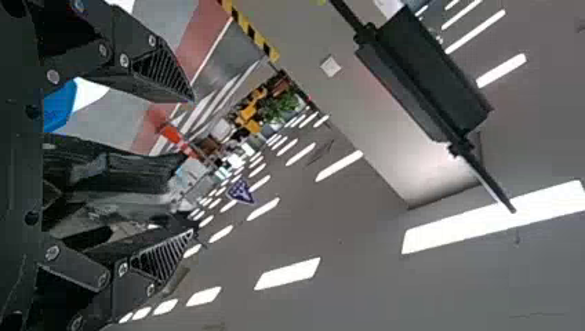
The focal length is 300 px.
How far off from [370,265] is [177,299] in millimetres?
4778

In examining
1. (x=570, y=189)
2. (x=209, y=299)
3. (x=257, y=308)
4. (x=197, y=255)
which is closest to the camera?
(x=570, y=189)

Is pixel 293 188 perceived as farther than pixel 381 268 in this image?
Yes

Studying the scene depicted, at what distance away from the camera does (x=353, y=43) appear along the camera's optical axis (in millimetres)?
2218

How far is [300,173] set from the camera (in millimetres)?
6765

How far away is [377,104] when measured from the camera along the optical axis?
2421 mm

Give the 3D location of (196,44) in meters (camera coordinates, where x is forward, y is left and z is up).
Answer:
(3.308, 1.071, 1.335)

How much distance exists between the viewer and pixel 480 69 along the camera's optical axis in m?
4.091

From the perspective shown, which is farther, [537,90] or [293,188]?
[293,188]

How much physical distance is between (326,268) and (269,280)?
3.451ft

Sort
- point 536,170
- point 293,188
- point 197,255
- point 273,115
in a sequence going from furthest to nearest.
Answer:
point 273,115
point 197,255
point 293,188
point 536,170

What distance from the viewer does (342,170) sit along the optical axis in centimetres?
507.4

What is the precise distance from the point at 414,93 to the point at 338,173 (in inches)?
143.33

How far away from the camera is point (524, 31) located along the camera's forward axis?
3.998m

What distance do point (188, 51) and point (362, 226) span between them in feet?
8.998

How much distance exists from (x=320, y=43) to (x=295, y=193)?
390.0cm

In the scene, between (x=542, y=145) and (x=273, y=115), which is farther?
(x=273, y=115)

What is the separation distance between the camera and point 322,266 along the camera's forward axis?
10.814ft

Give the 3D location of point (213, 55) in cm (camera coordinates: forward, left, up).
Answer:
(410.5, 109.9, 150.2)

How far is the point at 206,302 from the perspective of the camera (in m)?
4.818

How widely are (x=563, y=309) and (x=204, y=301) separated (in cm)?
472.0

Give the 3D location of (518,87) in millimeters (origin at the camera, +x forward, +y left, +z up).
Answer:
(3122, -2379, 814)

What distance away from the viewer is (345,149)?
582.6cm
